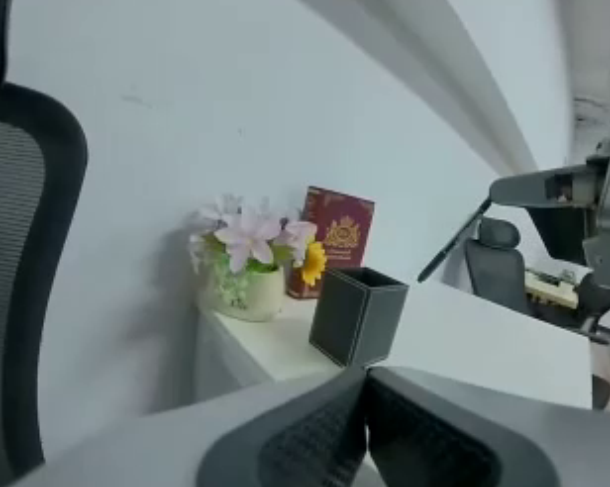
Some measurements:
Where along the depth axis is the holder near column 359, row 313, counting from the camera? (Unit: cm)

35.7 centimeters

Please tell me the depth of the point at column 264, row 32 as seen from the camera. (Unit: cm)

46.2 centimeters

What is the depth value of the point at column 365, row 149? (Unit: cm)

70.7 centimeters

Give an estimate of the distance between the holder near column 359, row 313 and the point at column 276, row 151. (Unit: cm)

34.9 centimeters

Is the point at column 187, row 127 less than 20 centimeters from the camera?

no

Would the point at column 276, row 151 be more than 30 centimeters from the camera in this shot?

yes

